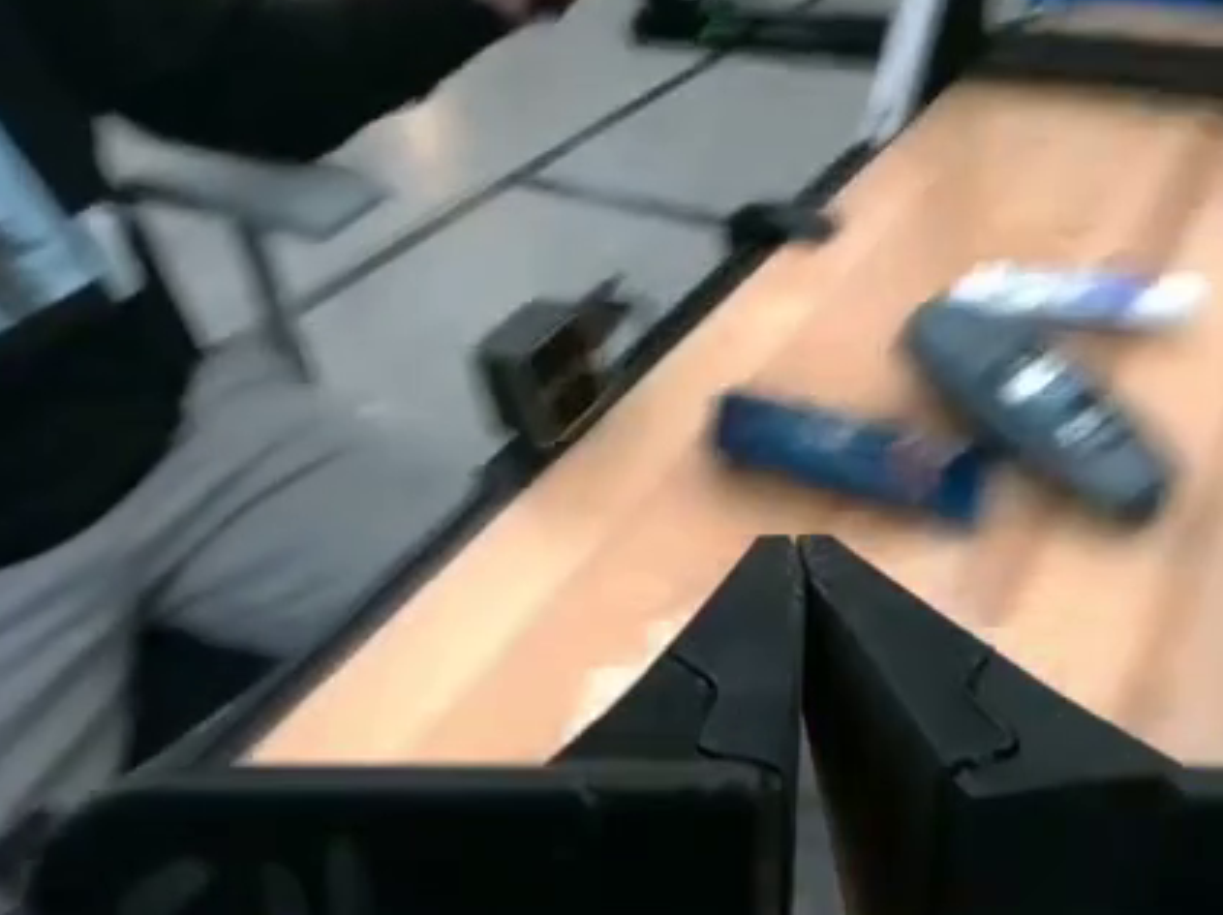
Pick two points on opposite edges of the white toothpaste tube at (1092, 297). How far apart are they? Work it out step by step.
Actual size: about 10.3 cm
Opposite edges: (954, 289), (1200, 304)
Size in pixels = sqrt((1200 - 954)^2 + (304 - 289)^2) = 246 px
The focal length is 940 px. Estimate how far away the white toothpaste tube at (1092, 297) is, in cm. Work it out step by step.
Depth = focal length * actual size / size in pixels = 940 * 10.3 / 246 = 39.4 cm
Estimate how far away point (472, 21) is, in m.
0.661
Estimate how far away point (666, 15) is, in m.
0.753
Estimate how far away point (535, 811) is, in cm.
3.4
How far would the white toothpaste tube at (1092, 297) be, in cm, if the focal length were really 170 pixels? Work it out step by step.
Depth = focal length * actual size / size in pixels = 170 * 10.3 / 246 = 7.1 cm
